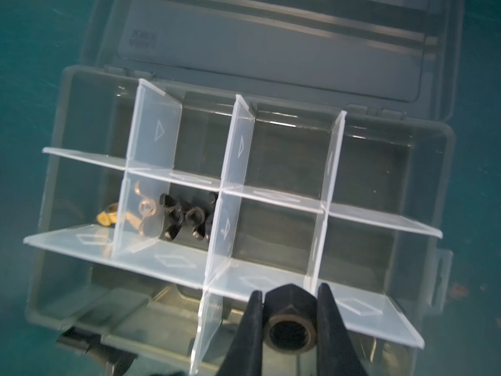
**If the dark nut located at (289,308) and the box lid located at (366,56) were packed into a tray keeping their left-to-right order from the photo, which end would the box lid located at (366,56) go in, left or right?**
Right

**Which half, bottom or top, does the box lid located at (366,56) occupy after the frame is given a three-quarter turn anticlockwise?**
Bottom

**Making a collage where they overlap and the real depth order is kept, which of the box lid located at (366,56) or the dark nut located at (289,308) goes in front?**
The dark nut

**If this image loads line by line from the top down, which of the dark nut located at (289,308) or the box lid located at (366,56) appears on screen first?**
The box lid

